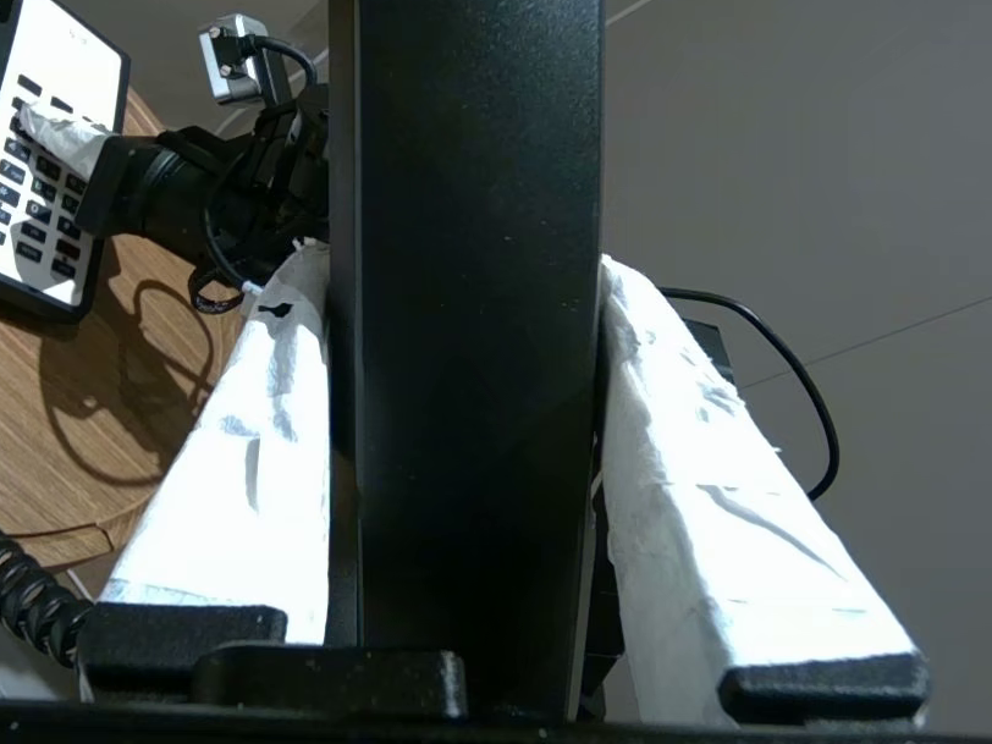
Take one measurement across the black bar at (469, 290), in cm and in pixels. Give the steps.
Real size ≈ 3.9 cm
Edges: (331, 292), (596, 290)
Size in pixels = √((596 − 331)² + (292 − 290)²) = 265 px
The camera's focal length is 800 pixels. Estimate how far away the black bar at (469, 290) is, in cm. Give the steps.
Depth = focal length × real size / size in pixels = 800 × 3.9 / 265 = 11.8 cm
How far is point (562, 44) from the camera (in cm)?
11.2
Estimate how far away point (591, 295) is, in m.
0.117
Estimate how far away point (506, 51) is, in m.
0.113
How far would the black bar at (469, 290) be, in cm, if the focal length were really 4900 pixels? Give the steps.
Depth = focal length × real size / size in pixels = 4900 × 3.9 / 265 = 72.1 cm
